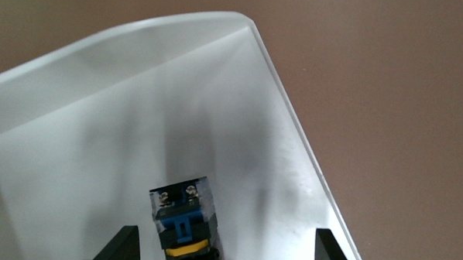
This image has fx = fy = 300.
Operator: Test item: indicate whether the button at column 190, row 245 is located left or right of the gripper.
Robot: Left.
